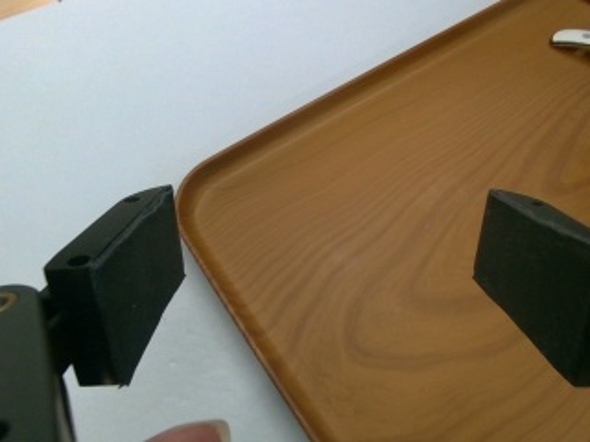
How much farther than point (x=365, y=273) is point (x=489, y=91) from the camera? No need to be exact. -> Approx. 6 cm
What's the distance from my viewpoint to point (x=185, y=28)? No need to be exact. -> Approx. 30 cm
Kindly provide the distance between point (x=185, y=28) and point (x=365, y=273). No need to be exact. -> Approx. 23 cm
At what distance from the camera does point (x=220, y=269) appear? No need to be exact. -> Approx. 20 cm
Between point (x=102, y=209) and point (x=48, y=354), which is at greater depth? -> Point (x=102, y=209)
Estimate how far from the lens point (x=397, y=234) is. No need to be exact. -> Approx. 21 cm
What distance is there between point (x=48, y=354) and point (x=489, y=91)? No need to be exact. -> Approx. 28 cm
